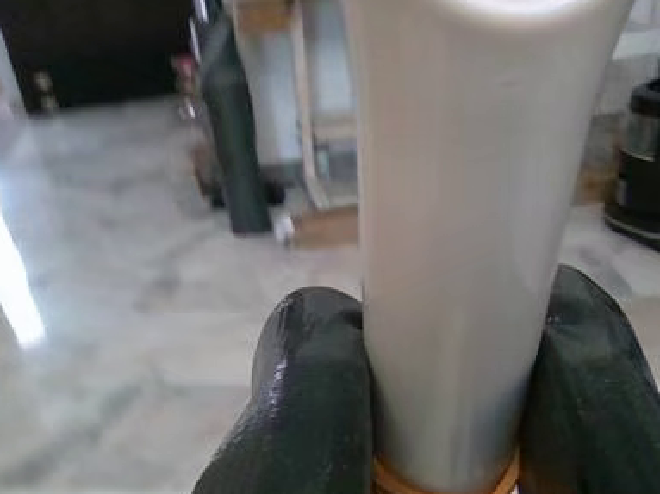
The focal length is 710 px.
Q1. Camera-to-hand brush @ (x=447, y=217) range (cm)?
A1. 6.5 centimetres.

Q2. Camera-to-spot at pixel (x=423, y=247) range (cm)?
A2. 6.8 centimetres.

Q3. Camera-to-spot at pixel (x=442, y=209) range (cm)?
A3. 6.5 centimetres.

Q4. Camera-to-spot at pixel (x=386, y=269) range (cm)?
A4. 7.2 centimetres.

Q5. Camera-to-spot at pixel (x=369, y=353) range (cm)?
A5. 8.1 centimetres.

